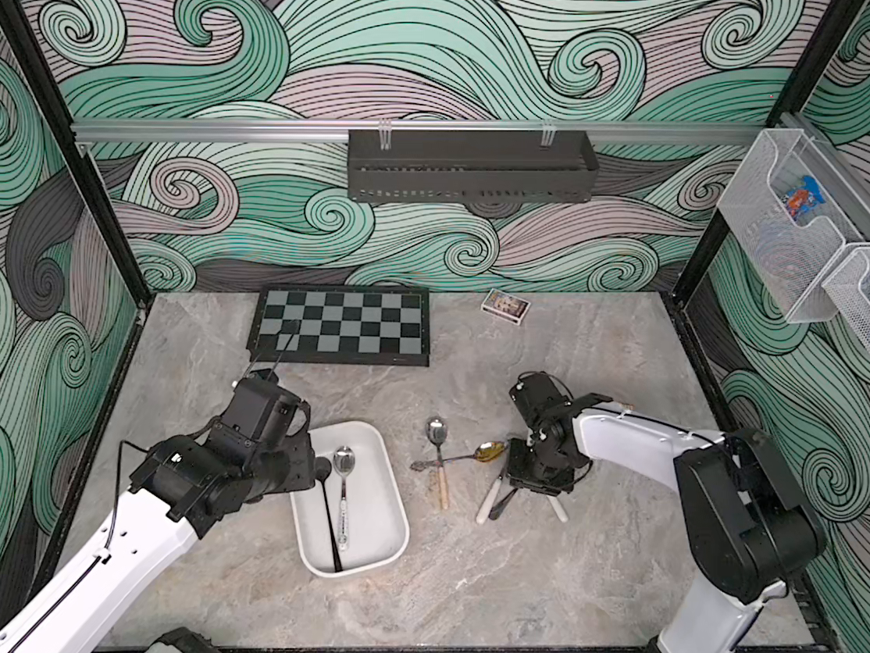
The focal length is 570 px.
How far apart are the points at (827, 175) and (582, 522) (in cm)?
64.1
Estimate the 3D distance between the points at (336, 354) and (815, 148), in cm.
84.5
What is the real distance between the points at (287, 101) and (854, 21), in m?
0.856
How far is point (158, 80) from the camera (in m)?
0.918
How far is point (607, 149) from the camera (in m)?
1.025
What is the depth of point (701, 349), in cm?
120.8
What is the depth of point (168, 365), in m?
1.123
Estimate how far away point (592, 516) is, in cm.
92.0
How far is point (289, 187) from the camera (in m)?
1.085
